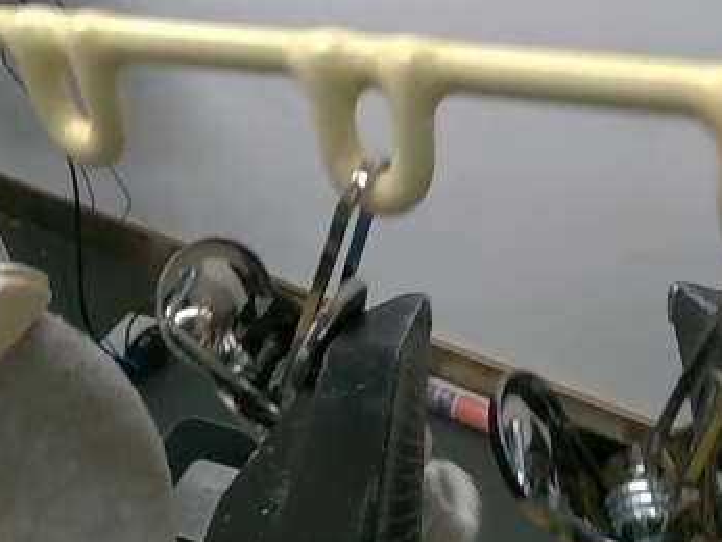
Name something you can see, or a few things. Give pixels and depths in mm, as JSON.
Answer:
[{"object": "metal clip", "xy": [658, 493], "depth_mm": 77}]

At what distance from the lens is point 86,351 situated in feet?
0.610

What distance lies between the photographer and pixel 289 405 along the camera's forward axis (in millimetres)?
80

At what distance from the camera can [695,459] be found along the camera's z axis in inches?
2.83

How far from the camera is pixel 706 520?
7.2 cm

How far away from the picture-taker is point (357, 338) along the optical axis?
8.2cm

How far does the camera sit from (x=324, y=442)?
70 mm

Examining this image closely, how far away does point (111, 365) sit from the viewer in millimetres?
194
